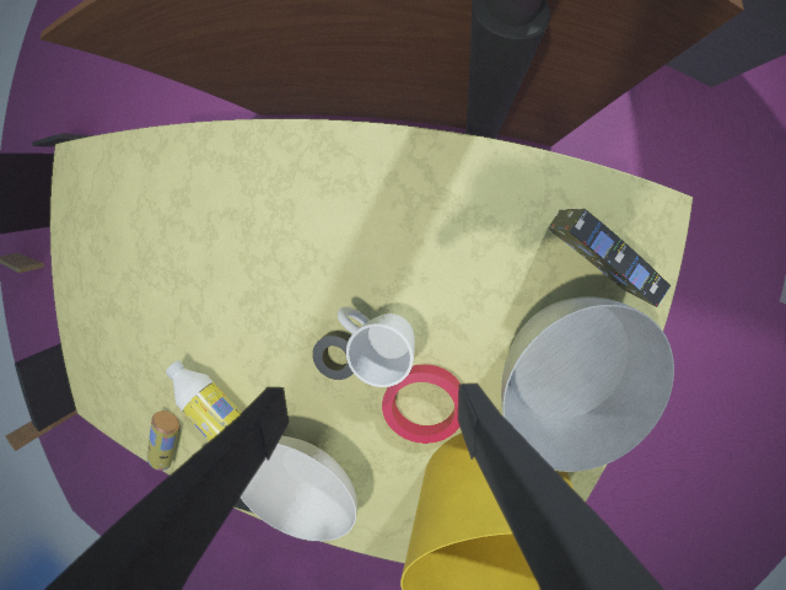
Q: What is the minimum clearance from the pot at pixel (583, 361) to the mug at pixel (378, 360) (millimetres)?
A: 92
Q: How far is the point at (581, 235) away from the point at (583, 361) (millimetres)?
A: 176
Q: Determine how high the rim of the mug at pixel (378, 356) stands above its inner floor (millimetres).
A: 57
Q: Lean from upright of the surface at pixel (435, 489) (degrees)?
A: 1
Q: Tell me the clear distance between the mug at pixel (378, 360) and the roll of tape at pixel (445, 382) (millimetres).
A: 11
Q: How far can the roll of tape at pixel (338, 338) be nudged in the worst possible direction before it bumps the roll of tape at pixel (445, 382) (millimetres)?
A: 44
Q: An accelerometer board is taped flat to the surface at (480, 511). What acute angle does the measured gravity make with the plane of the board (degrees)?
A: 0
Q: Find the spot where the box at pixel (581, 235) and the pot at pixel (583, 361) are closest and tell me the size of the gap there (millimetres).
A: 13
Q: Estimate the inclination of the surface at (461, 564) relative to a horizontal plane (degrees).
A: 89
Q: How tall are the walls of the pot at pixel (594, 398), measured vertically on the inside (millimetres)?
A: 86
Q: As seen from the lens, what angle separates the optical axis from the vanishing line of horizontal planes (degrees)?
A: 73
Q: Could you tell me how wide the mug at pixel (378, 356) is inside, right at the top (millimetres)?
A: 64
